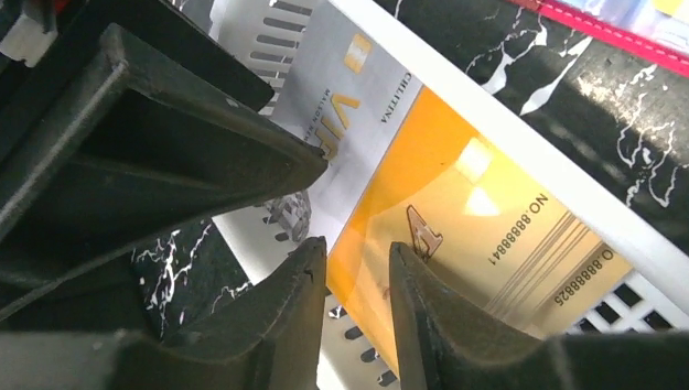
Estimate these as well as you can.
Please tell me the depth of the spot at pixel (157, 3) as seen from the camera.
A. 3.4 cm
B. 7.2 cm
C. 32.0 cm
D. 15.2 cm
D. 15.2 cm
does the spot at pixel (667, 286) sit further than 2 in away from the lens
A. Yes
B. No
A. Yes
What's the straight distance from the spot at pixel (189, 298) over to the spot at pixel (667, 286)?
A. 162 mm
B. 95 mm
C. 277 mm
C. 277 mm
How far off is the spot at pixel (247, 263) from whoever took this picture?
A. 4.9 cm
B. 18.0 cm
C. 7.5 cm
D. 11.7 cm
B. 18.0 cm
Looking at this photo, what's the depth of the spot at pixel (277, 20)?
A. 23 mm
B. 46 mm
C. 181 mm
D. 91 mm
C. 181 mm
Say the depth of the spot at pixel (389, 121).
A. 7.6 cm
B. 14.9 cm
B. 14.9 cm
